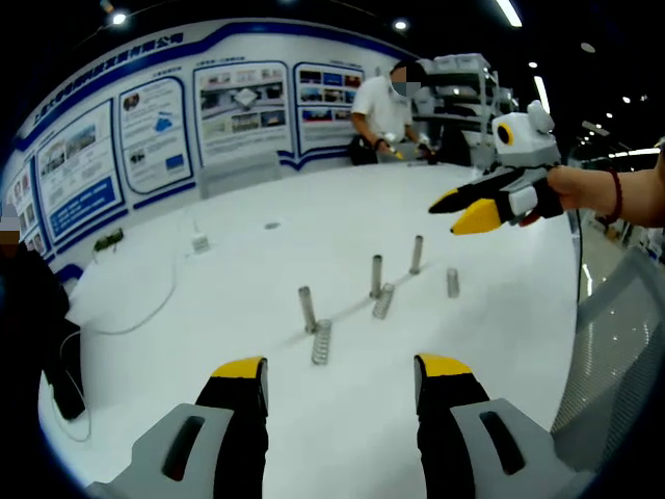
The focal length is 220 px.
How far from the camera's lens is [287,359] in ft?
0.66

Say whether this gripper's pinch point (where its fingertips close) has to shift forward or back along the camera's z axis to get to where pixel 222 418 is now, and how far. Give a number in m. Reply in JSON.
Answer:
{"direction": "back", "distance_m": 0.064}

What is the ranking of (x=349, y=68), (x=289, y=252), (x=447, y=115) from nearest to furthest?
(x=289, y=252), (x=447, y=115), (x=349, y=68)

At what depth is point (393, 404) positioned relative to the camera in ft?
0.50

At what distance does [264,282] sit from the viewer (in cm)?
31.6

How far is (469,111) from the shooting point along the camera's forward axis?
5.374ft

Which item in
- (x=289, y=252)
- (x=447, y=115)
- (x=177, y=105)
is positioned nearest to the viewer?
(x=289, y=252)

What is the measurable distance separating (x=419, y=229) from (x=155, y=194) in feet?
7.20

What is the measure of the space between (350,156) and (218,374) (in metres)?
2.53

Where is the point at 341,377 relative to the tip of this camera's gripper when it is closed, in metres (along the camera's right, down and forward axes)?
(0.001, 0.055, 0.065)

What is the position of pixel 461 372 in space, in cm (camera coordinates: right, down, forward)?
(5.6, 5.3, 7.6)

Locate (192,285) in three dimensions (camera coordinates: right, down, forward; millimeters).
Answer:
(-243, 52, 312)

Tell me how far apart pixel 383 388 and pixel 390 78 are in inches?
69.06

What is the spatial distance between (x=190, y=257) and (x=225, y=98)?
1.95 m

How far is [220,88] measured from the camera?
4.579 ft

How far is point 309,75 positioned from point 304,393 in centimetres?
263.2

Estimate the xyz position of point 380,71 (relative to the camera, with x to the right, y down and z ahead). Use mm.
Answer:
(602, -2499, 2189)

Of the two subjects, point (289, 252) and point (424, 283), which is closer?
point (424, 283)

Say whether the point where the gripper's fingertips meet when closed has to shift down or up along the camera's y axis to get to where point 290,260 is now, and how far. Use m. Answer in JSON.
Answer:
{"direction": "up", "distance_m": 0.048}

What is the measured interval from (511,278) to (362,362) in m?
0.28

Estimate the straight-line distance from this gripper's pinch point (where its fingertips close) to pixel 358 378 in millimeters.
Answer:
85

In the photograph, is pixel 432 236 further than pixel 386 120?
No

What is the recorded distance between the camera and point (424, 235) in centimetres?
41.9

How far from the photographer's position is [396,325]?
230 mm

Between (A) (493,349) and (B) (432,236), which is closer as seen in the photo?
(A) (493,349)

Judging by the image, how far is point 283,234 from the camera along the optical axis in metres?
0.46

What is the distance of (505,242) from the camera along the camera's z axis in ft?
1.23
